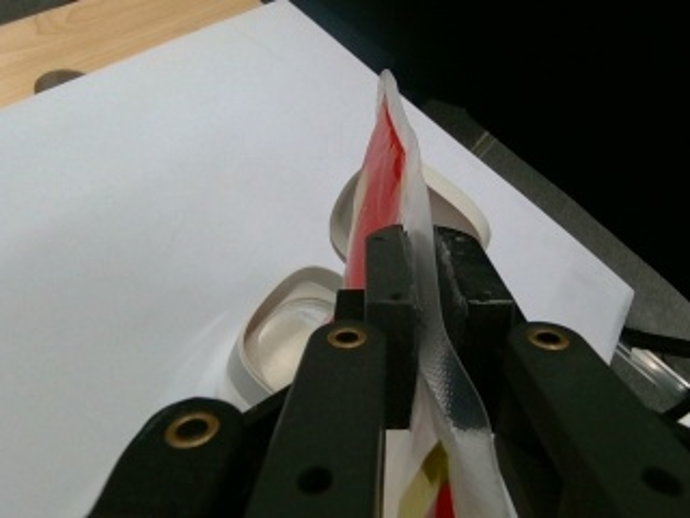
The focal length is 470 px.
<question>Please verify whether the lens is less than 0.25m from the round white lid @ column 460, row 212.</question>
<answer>yes</answer>
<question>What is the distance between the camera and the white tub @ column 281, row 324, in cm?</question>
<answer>26.2cm, roughly.</answer>
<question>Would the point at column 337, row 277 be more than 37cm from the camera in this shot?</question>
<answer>no</answer>
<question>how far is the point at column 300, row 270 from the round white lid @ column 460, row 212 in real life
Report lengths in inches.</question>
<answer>Close to 3.6in.</answer>
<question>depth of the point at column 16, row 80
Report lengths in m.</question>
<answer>0.386m or so.</answer>
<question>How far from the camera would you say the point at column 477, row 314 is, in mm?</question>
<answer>Close to 80mm.</answer>
